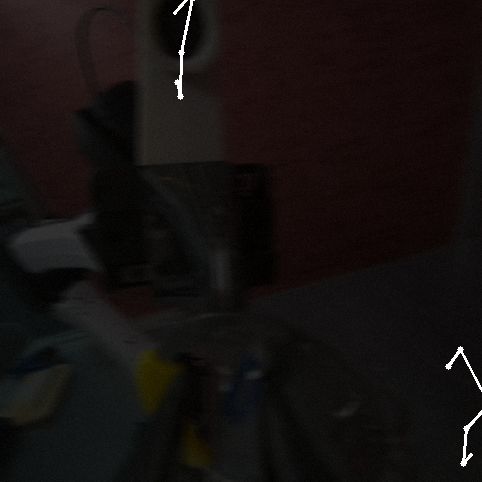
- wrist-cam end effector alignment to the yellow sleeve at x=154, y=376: left 2.1 cm and up 0.4 cm
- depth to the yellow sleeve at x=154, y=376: 9.4 cm
